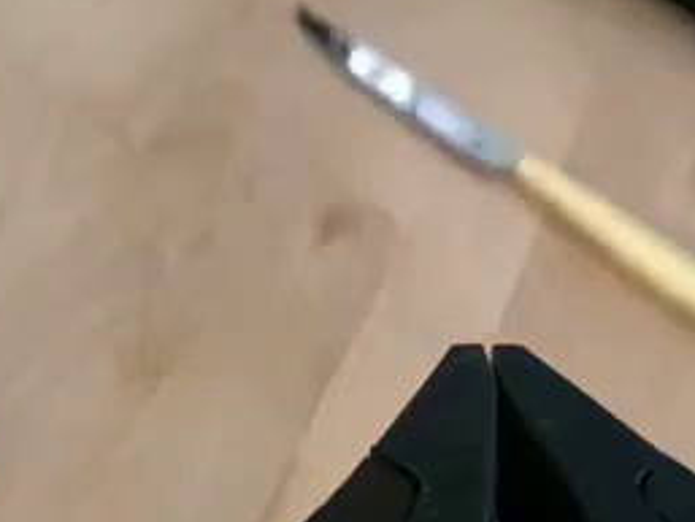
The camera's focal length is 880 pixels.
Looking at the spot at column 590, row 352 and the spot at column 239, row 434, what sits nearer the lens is the spot at column 239, row 434.
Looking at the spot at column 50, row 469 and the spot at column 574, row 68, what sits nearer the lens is the spot at column 50, row 469.
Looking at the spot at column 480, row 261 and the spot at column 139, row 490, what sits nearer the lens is the spot at column 139, row 490.
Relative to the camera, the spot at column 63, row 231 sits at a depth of 0.282 metres.
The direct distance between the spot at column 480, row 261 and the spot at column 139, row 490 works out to 0.149 metres.
